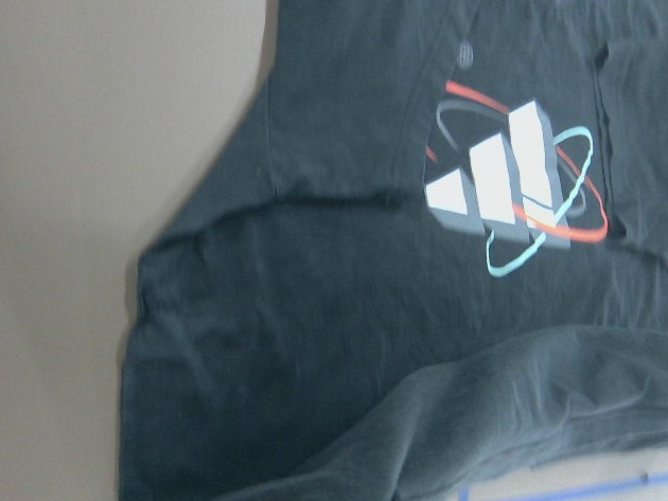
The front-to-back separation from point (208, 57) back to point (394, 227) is 64 millimeters.
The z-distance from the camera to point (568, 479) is 456 millimeters.
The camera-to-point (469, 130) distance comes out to 375 millimeters.
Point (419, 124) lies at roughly 352 millimeters from the camera.
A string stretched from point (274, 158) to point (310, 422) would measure 172 millimeters.
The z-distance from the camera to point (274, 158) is 302 millimeters.
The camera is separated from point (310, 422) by 323 millimeters.
